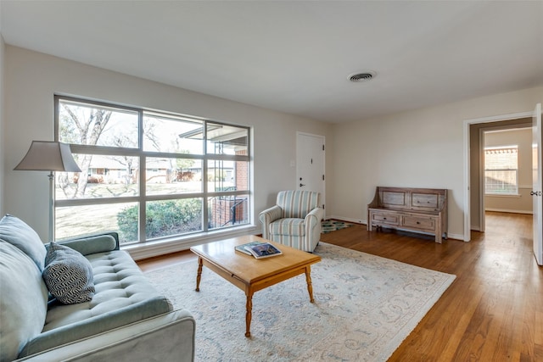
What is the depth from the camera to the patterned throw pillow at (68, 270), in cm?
126.6
